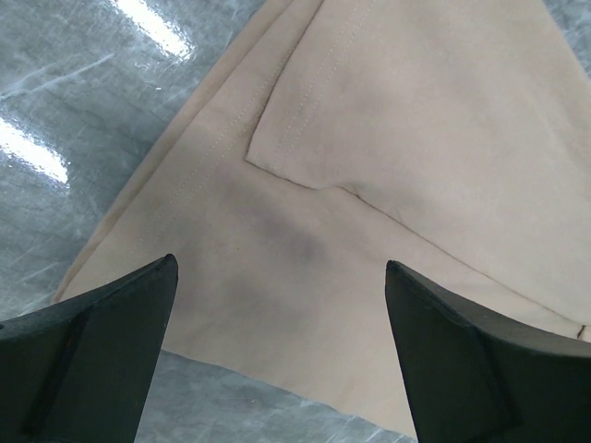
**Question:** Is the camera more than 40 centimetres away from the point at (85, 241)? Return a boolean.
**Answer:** false

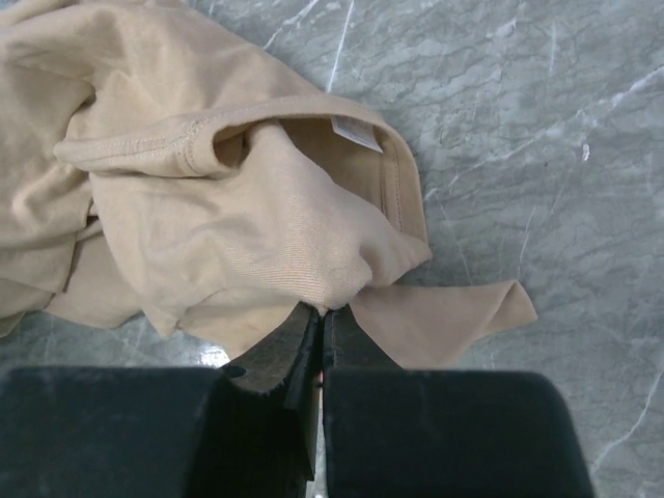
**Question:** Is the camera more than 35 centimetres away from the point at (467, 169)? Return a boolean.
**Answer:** false

